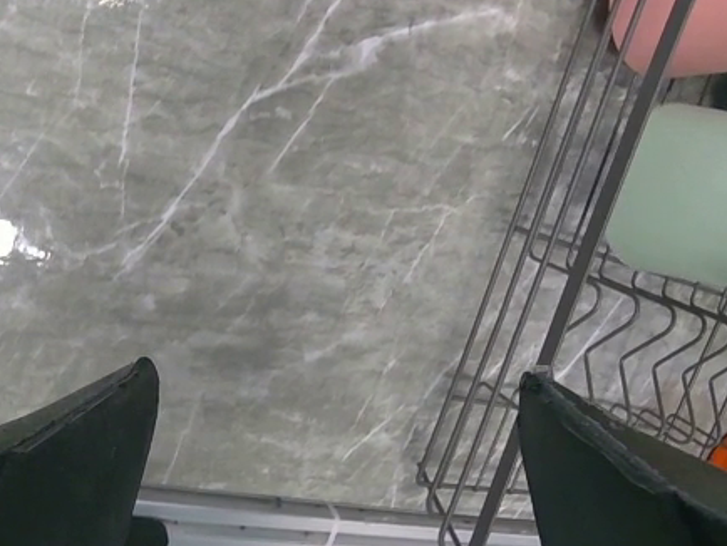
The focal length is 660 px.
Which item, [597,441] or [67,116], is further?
[67,116]

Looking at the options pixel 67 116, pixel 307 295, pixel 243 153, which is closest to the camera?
pixel 67 116

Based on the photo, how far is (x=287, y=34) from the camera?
1.077 ft

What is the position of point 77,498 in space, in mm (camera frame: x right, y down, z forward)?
(-48, 38, 107)

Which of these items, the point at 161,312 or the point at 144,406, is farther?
the point at 161,312

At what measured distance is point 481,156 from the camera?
0.390 meters

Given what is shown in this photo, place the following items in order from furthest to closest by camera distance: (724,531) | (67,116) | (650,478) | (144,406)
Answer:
(67,116) → (144,406) → (650,478) → (724,531)

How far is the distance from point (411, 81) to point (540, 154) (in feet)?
0.325

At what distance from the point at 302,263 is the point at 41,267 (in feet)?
0.430

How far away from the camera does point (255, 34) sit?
32.2 centimetres

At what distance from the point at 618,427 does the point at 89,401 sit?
91mm

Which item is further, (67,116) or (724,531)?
(67,116)

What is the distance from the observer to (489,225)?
0.405m

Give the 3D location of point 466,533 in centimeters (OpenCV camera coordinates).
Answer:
(7.5, 18.9, 46.6)

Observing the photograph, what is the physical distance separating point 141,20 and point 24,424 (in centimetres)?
24.6

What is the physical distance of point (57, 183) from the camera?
30.6 centimetres

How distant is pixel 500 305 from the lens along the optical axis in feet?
1.394

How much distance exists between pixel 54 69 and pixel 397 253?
0.199m

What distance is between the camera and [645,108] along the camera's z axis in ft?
0.933

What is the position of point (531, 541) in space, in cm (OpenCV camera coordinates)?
(13.0, 20.7, 49.3)

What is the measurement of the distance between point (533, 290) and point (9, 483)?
1.020 feet

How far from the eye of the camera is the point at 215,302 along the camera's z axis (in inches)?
13.80

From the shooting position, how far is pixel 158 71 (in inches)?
12.20
